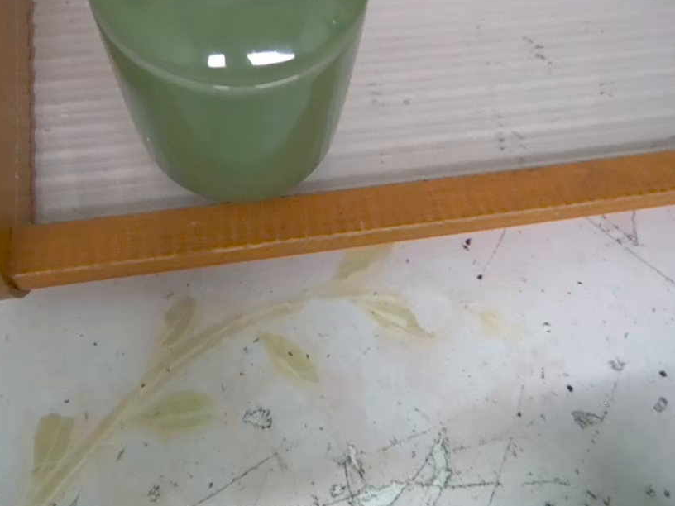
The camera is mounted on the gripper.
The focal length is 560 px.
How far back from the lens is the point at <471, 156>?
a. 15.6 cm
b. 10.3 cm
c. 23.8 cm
c. 23.8 cm
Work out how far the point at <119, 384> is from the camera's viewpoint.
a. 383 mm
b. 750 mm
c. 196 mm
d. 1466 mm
c. 196 mm
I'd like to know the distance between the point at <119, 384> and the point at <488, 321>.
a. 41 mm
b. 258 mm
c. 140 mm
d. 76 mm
c. 140 mm
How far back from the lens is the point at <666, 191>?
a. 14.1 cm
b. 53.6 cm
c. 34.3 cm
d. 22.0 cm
d. 22.0 cm
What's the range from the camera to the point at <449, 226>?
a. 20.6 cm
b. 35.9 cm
a. 20.6 cm
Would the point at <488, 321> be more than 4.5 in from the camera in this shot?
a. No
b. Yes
b. Yes
